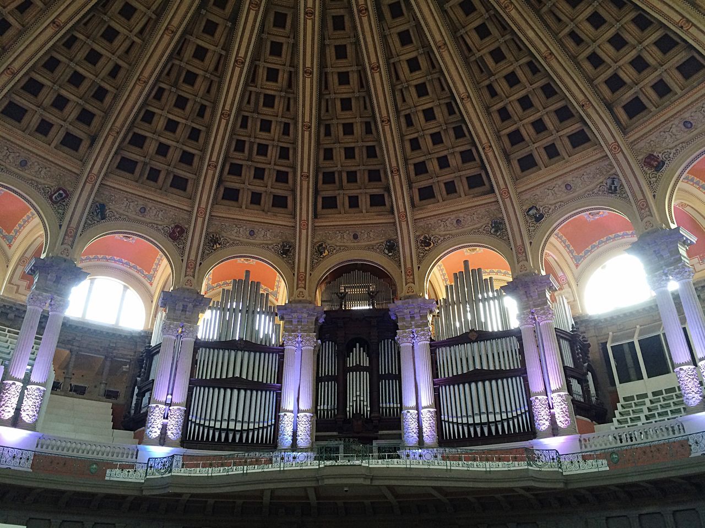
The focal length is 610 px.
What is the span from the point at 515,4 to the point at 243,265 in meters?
21.1

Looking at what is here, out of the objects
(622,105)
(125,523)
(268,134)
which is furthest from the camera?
(268,134)

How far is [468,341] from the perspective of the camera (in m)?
30.2

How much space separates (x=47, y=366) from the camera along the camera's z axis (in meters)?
27.0

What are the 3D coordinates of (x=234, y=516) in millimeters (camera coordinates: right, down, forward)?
(-4802, 10286, 24953)

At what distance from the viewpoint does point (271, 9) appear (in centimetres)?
3206

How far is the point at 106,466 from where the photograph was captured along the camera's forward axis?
23141 millimetres

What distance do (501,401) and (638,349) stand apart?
877cm

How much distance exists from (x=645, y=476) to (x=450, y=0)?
77.3 ft

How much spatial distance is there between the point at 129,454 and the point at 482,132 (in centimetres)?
2308

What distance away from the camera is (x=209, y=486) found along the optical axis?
2248cm

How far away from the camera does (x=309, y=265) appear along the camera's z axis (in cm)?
3388

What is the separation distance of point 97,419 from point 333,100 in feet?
69.1

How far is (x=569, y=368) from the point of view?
93.4 ft

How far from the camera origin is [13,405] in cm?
2533

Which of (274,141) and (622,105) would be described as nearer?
(622,105)

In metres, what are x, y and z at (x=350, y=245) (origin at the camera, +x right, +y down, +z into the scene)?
(-0.14, -1.04, 34.62)

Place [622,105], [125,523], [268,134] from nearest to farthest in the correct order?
1. [125,523]
2. [622,105]
3. [268,134]

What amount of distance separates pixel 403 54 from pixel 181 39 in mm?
11647

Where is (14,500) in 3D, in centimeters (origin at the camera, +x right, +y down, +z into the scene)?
(-1232, 865, 2239)

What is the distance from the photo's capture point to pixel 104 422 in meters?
30.9

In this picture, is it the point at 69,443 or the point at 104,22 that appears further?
the point at 104,22
